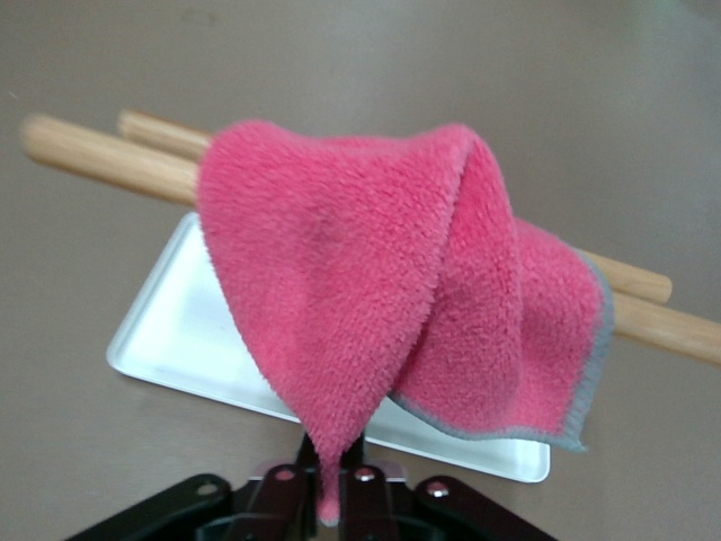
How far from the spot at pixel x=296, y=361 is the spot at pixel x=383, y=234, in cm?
4.3
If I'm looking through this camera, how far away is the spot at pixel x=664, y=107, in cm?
45.7
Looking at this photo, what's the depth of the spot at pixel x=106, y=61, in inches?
13.2
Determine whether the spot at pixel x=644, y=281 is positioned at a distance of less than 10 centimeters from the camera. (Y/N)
N.
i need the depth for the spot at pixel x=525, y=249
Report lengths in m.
0.122
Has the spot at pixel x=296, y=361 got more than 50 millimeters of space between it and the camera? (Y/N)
Y.
